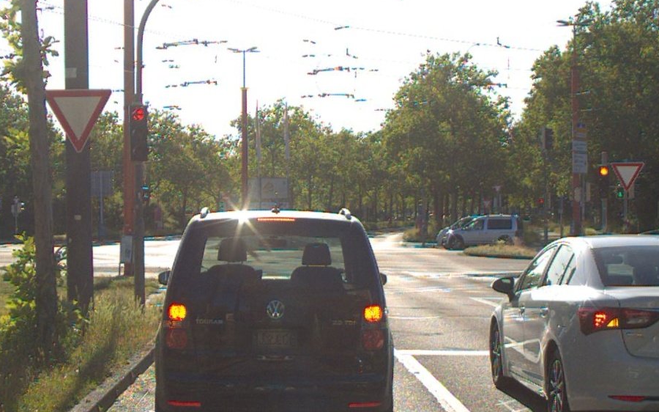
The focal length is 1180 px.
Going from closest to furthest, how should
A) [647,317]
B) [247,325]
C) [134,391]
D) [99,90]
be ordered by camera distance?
1. [247,325]
2. [647,317]
3. [134,391]
4. [99,90]

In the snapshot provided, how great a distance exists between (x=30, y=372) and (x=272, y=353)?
271 centimetres

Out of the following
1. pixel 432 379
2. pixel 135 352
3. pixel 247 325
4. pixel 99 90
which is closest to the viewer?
pixel 247 325

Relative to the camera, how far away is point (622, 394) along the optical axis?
8241mm

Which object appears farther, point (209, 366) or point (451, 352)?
point (451, 352)

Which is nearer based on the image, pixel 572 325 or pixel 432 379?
pixel 572 325

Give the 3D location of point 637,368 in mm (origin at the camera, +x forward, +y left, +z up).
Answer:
(8212, -2118, -1067)

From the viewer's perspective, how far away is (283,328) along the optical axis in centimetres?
804

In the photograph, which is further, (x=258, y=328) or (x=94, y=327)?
(x=94, y=327)

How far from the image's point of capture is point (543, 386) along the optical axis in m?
9.91

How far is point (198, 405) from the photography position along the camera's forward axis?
313 inches

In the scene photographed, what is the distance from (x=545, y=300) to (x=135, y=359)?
4.70 metres

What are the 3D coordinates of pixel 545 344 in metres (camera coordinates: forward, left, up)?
(9.73, -1.77, -1.08)

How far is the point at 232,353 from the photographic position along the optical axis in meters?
8.04

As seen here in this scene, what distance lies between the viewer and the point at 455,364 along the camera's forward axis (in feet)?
44.4

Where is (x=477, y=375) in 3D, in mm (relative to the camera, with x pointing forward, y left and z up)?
(12449, -1543, -1698)

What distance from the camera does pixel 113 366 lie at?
11266 millimetres

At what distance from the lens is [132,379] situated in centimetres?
1125

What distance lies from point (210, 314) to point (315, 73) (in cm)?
2319

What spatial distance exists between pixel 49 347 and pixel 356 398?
4.87 metres

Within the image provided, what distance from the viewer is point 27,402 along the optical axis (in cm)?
862

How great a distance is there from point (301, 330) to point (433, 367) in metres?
5.19

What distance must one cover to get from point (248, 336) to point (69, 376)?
295 centimetres
